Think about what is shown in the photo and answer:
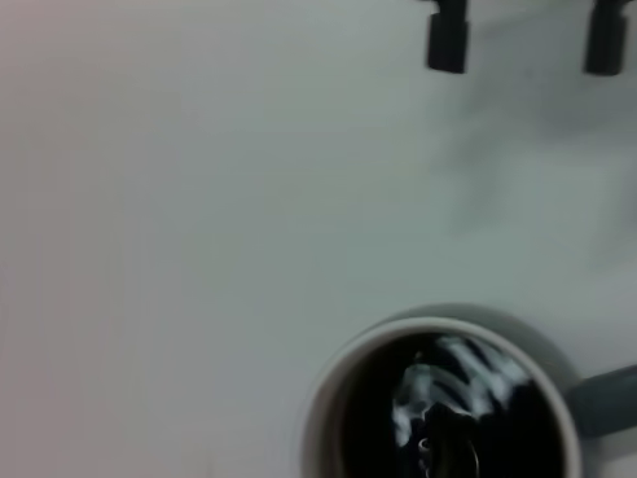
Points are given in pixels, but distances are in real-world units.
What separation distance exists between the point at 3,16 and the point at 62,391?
0.19 metres

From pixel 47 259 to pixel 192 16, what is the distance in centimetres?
13.0

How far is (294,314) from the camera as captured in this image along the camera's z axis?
32.6 centimetres

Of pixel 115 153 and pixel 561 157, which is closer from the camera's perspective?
pixel 561 157

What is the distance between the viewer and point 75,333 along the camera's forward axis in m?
0.36

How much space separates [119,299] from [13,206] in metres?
0.07

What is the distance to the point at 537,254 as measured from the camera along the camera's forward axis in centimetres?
29.8

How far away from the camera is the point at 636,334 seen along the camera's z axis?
0.927 ft

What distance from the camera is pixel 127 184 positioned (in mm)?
359

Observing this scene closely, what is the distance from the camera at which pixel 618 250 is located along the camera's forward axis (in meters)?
0.29

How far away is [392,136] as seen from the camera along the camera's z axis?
32.3 centimetres

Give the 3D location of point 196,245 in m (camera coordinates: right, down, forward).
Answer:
(-0.053, 0.003, 0.345)

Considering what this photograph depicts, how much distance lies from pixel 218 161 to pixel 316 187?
0.05 m

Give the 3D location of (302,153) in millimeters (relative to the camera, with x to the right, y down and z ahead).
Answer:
(-7, -36, 334)

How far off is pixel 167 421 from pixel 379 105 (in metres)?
0.16

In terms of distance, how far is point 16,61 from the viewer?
0.39 metres

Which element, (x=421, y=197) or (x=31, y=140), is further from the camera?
(x=31, y=140)

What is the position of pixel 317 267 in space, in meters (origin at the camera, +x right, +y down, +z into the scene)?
(0.000, 0.012, 0.325)

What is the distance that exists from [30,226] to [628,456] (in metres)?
0.27

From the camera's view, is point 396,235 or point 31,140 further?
point 31,140

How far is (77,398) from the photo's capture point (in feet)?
1.15
